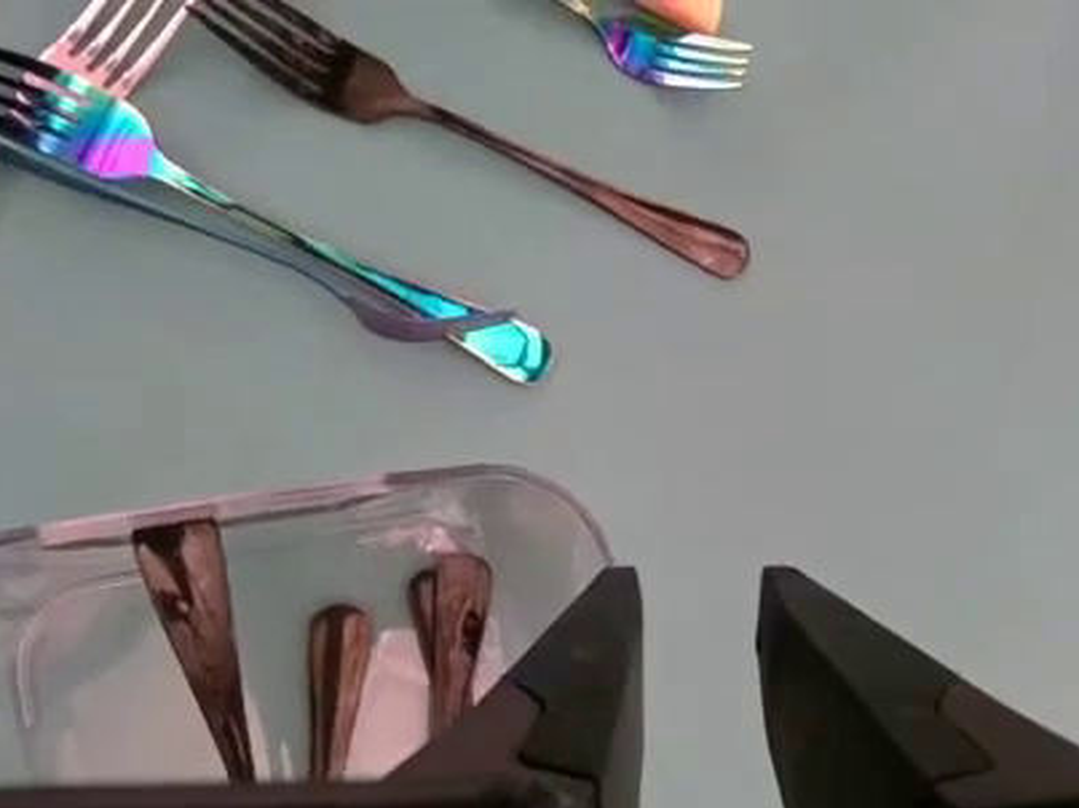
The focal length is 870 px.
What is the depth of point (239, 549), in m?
0.278
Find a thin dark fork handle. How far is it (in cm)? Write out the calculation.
Pixel: (710, 244)
Opposite edges: (424, 102), (744, 263)
Apparent size = sqrt((744 - 424)^2 + (263 - 102)^2) = 358 px
Real size ≈ 13.2 cm
Distance = focal length * real size / apparent size = 870 * 13.2 / 358 = 32.1 cm
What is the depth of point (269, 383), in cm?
28.4
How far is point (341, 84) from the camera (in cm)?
29.3
